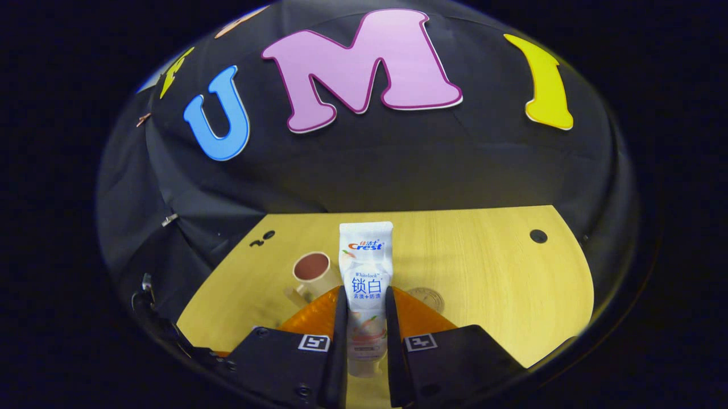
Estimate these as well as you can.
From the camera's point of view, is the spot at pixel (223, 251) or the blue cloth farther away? Not in this picture
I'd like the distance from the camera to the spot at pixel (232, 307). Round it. 0.33 metres
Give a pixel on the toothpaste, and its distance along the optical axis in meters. (365, 267), 0.13 metres
